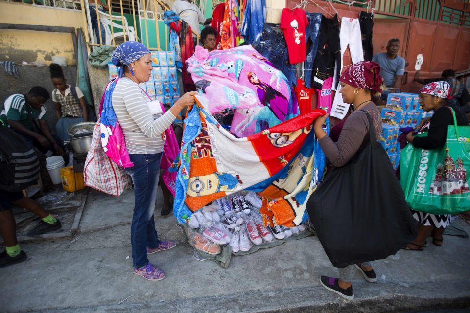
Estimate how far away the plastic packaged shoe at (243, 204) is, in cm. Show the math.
Edge pixels: (241, 195), (247, 214)
True size across the line of sight ≈ 25.0 cm
Size in pixels = √((247 - 241)² + (214 - 195)²) = 20 px
Focal length ≈ 250 px
Distance = focal length × true size / size in pixels = 250 × 25.0 / 20 = 312.5 cm
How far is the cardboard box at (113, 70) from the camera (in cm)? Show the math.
Edge pixels: (109, 61), (111, 80)
True size across the line of sight ≈ 33.6 cm
Size in pixels = √((111 - 109)² + (80 - 61)²) = 19 px
Distance = focal length × true size / size in pixels = 250 × 33.6 / 19 = 442.1 cm
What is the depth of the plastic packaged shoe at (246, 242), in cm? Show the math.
Edge pixels: (242, 230), (243, 252)
True size across the line of sight ≈ 24.2 cm
Size in pixels = √((243 - 242)² + (252 - 230)²) = 22 px
Distance = focal length × true size / size in pixels = 250 × 24.2 / 22 = 275.0 cm
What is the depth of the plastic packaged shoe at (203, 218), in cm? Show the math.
Edge pixels: (195, 212), (207, 225)
True size across the line of sight ≈ 20.3 cm
Size in pixels = √((207 - 195)² + (225 - 212)²) = 18 px
Distance = focal length × true size / size in pixels = 250 × 20.3 / 18 = 281.9 cm
